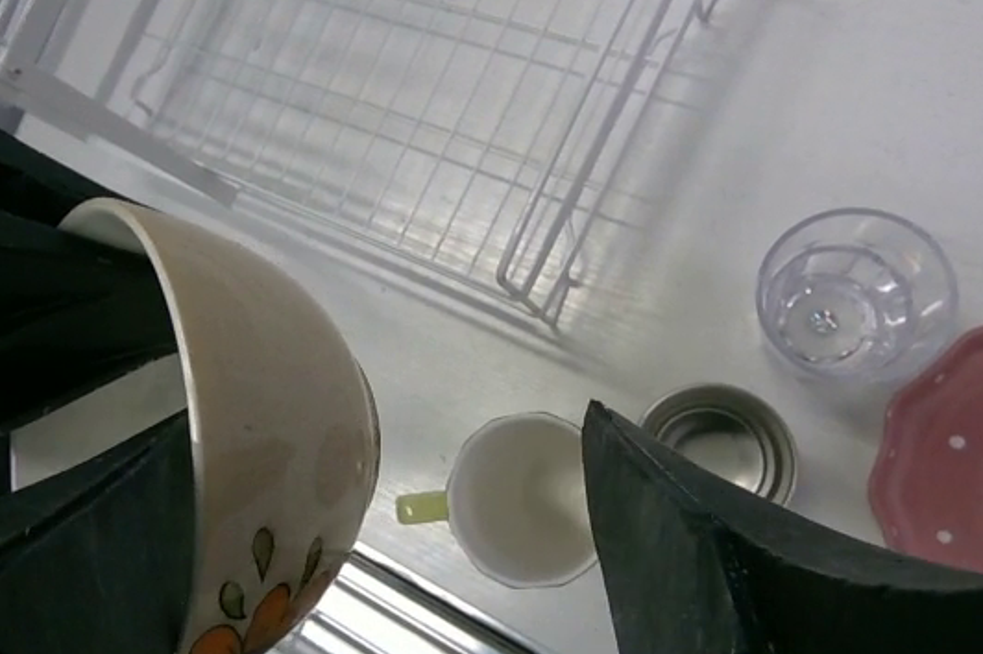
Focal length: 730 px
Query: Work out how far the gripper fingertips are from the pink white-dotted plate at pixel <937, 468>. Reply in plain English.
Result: The Euclidean distance from the gripper fingertips to the pink white-dotted plate is 0.365 m.
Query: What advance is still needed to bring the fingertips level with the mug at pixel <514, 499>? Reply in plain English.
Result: Along the tool axis, the mug at pixel <514, 499> sits beyond the tool tip by 0.099 m.
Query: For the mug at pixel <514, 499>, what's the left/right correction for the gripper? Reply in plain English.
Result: The left-right offset of the mug at pixel <514, 499> with respect to the end effector is 0.052 m to the right.
